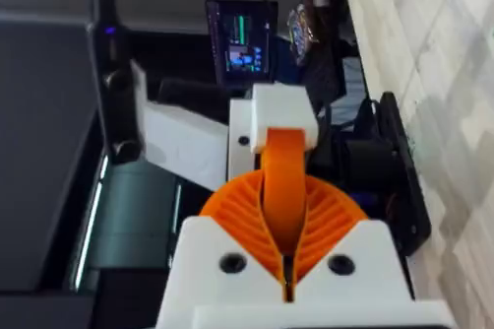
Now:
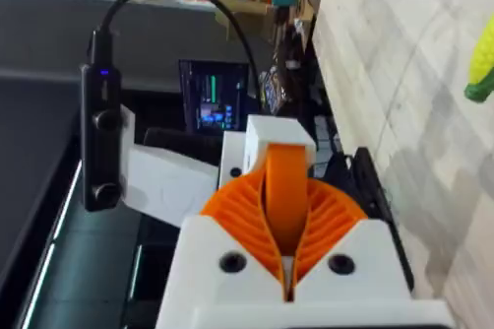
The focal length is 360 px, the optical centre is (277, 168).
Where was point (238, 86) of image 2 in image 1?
[267, 26]
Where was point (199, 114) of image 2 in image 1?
[228, 57]
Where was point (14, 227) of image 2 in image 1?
[63, 169]
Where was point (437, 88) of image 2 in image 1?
[468, 26]
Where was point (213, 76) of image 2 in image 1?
[240, 16]
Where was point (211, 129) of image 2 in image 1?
[240, 72]
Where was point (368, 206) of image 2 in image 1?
[389, 154]
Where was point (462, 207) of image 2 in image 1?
[484, 158]
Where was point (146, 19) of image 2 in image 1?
out of view
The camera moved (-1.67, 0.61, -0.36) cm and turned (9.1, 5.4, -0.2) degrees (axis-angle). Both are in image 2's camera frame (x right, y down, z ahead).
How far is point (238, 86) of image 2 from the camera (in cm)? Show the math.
Same point in image 1: (267, 26)
Lens distortion: small
Corrected for the turn = (267, 26) rotated by (-9.1, -5.4, 0.2) degrees = (234, 88)
Parallax in x = 234 - 238 = -4 px, too small to triangulate
Estimated depth ≈ 196.0 cm
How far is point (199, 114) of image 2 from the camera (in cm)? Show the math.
Same point in image 1: (228, 57)
Lens distortion: small
Corrected for the turn = (228, 57) rotated by (-9.1, -5.4, 0.2) degrees = (195, 116)
Parallax in x = 195 - 199 = -4 px, too small to triangulate
Estimated depth ≈ 209.0 cm
